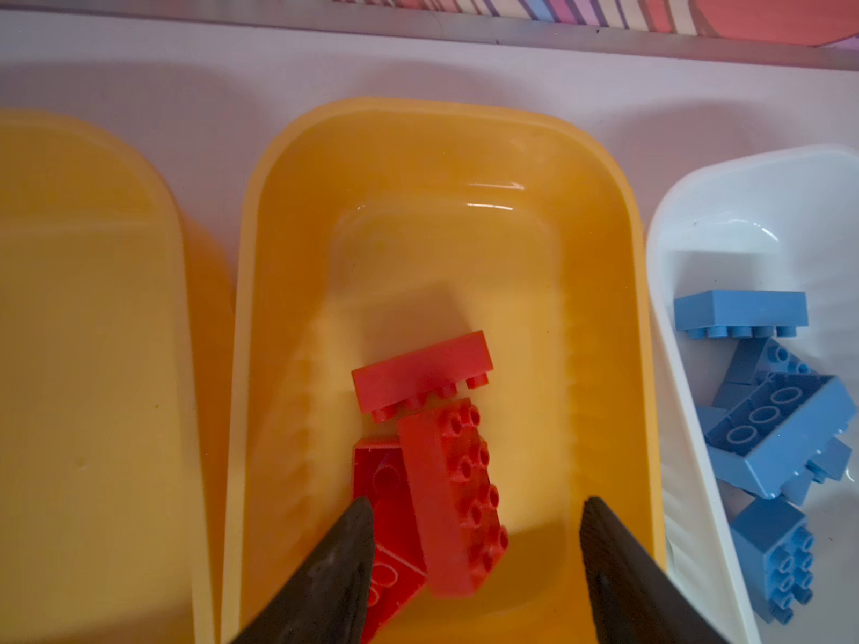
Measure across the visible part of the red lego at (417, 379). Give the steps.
Physical size: about 6.4 cm
Edges: (357, 399), (489, 357)
Apparent size = sqrt((489 - 357)^2 + (399 - 357)^2) = 139 px
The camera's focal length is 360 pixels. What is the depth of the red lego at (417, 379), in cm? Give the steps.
Distance from the camera = focal length * physical size / apparent size = 360 * 6.4 / 139 = 16.6 cm
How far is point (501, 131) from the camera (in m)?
0.164
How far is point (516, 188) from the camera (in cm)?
20.1
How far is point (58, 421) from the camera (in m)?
0.169
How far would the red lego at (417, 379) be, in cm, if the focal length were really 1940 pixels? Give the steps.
Distance from the camera = focal length * physical size / apparent size = 1940 * 6.4 / 139 = 89.3 cm
